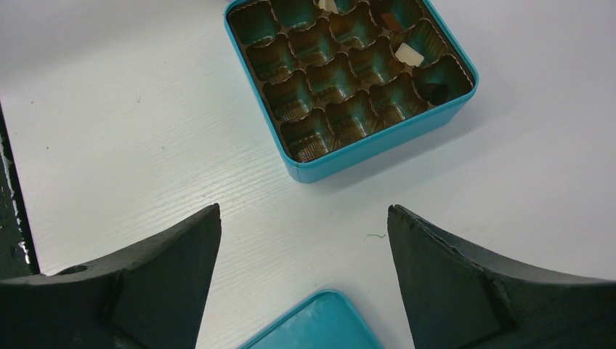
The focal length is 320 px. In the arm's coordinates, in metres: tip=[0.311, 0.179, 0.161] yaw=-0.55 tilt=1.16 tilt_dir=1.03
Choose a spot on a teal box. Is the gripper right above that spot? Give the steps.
Teal box: pixel (351, 99)
Where the gripper would land: (309, 236)
Offset right in the picture: about 0.040 m
Offset up in the picture: about 0.120 m
Picture right, in the arm's axes = (cos(yaw), sin(yaw)) = (cos(-0.55), sin(-0.55)) = (0.853, -0.523)
Picture up, in the arm's axes = (-sin(yaw), cos(yaw)) = (0.523, 0.853)
Move = offset right * picture right + offset up * picture up = 0.040 * (0.853, -0.523) + 0.120 * (0.523, 0.853) = (0.097, 0.081) m
New position = tip + move = (0.311, 0.179) + (0.097, 0.081) = (0.408, 0.260) m
Distance to move = sqrt(0.097^2 + 0.081^2) = 0.126 m
Lined up (within 0.02 m)? 0.126 >= 0.02, so no
